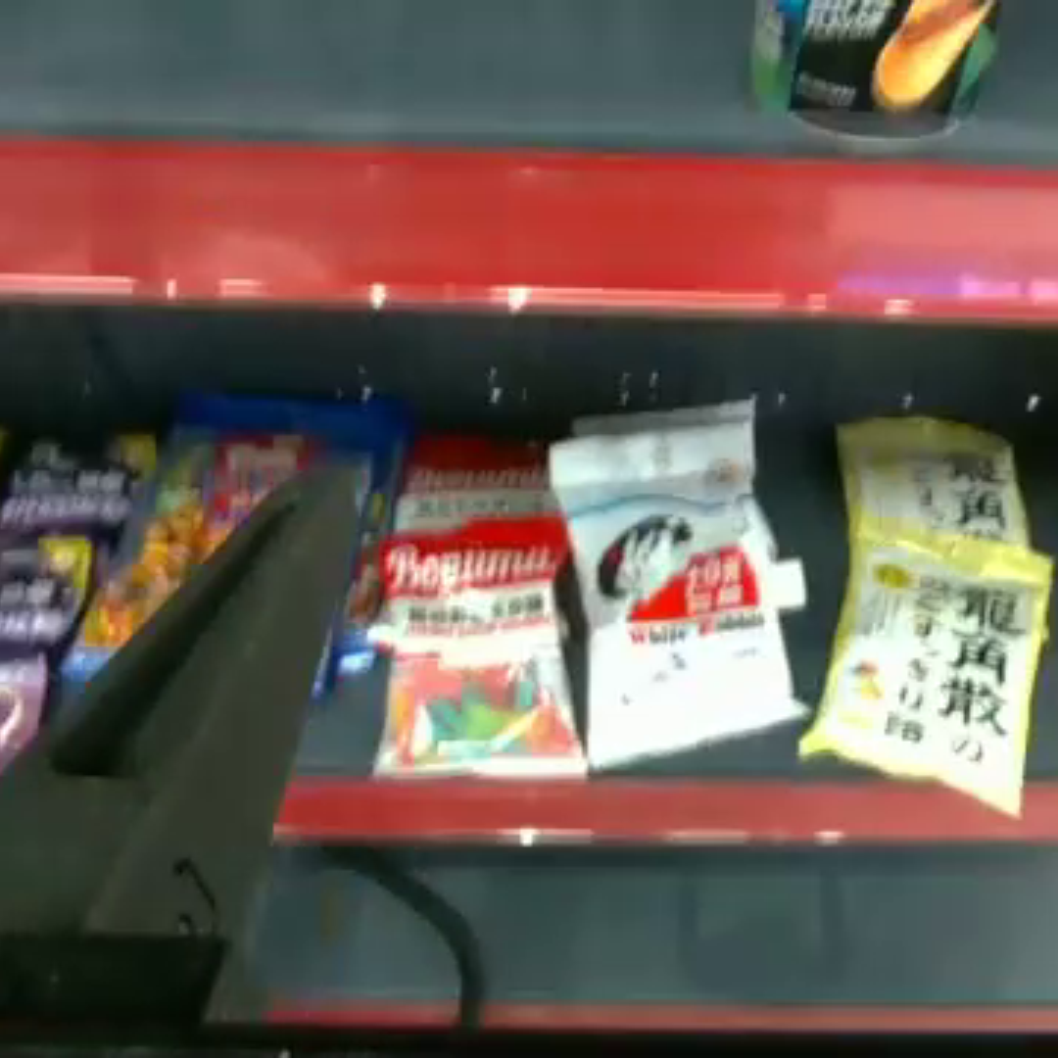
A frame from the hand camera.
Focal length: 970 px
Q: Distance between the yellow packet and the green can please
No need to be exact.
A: approx 0.46 metres
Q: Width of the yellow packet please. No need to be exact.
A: Something like 0.13 metres.
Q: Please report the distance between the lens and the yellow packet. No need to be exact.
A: I'd estimate 0.65 metres.
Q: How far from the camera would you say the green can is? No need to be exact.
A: Looks like 0.24 metres.
